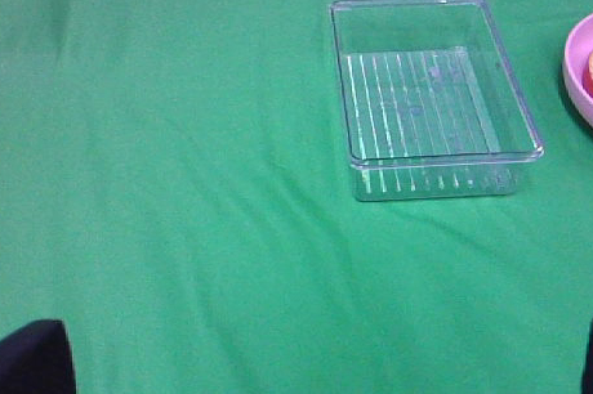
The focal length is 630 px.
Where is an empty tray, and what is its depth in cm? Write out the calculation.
Location: (520, 106)
Opposite edges: (343, 107), (518, 85)
Size in the image = √((518 − 343)² + (107 − 85)²) = 176 px
True size ≈ 14.0 cm
Distance from the camera = focal length × true size / size in the image = 630 × 14.0 / 176 = 50.1 cm
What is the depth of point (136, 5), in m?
0.617
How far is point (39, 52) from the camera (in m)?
0.569
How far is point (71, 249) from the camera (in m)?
0.436
